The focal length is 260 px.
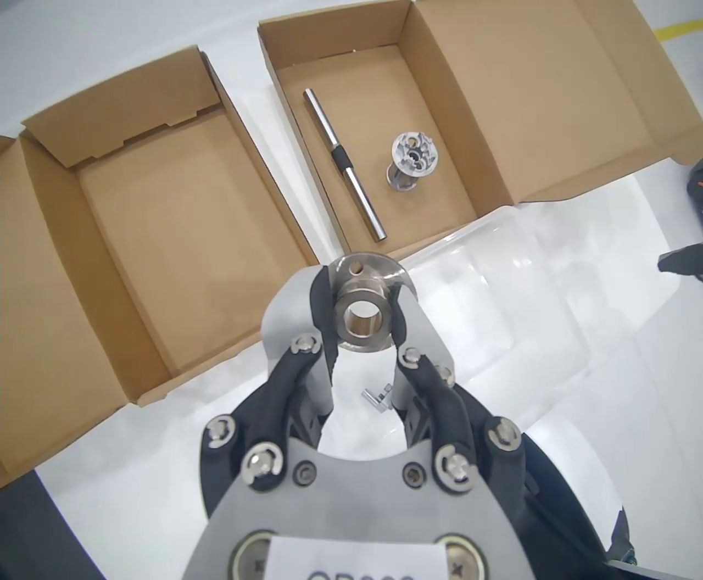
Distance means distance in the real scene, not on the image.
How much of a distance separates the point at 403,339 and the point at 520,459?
0.050 metres

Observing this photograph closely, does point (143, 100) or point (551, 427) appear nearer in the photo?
point (143, 100)

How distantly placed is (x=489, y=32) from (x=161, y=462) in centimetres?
66.6

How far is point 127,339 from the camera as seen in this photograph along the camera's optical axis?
261 mm

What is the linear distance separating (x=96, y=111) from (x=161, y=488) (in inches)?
16.62

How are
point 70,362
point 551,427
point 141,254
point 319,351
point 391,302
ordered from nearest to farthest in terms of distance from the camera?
point 319,351
point 391,302
point 70,362
point 141,254
point 551,427

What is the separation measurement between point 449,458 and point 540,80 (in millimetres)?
454

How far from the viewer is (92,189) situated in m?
0.293

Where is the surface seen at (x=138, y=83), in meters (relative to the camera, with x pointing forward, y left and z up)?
(0.255, 0.219, 0.221)

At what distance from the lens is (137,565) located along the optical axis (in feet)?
0.895

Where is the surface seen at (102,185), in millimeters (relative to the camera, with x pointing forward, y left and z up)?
(295, 290, 128)

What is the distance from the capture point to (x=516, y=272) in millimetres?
333

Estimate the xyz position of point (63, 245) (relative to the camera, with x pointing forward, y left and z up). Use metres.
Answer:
(0.238, 0.276, 0.046)

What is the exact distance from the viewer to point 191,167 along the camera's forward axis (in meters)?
0.314

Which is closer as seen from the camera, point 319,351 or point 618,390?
point 319,351

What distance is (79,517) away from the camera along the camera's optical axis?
0.269m

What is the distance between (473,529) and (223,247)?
33.1 centimetres

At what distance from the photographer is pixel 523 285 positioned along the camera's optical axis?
330 mm

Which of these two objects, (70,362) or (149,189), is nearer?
(70,362)

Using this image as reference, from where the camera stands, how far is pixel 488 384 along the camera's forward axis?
1.164ft

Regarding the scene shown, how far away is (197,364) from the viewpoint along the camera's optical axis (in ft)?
0.974

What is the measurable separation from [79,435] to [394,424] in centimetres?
33.2

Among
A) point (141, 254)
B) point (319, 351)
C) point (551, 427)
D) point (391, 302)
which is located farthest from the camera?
point (551, 427)
